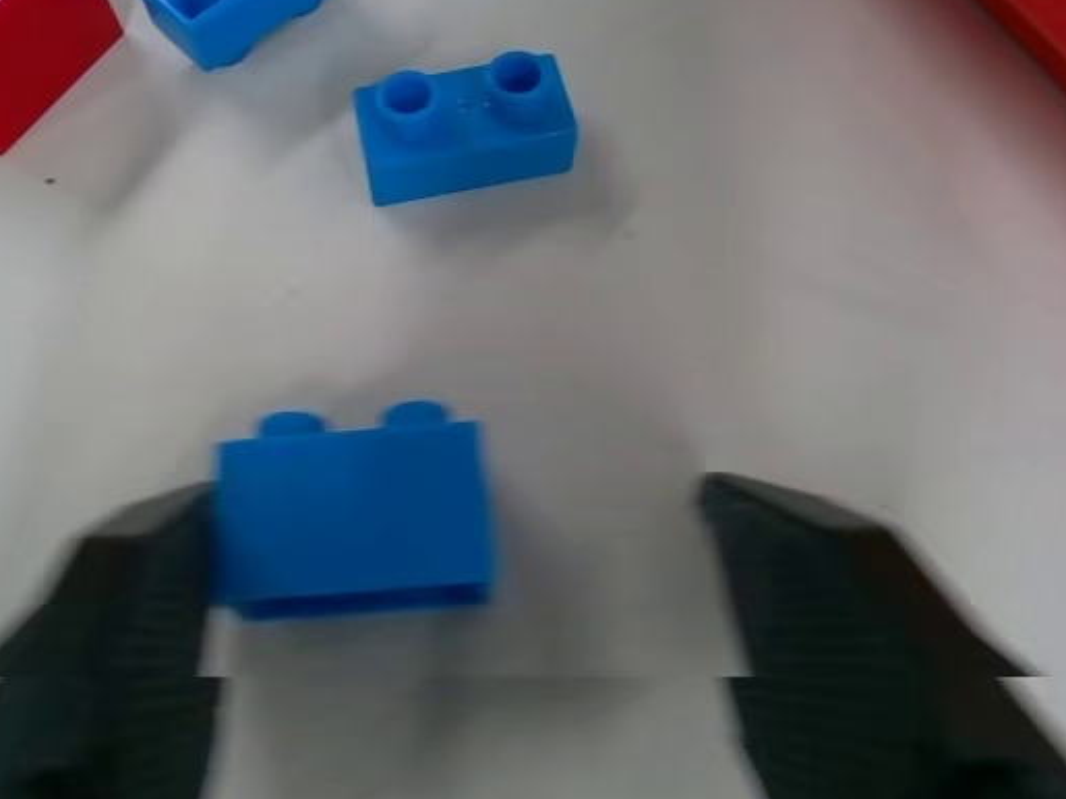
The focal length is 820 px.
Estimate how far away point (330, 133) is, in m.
0.14
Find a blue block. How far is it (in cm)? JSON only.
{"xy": [369, 520], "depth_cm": 9.3}
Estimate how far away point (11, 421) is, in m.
0.12
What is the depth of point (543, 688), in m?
0.10
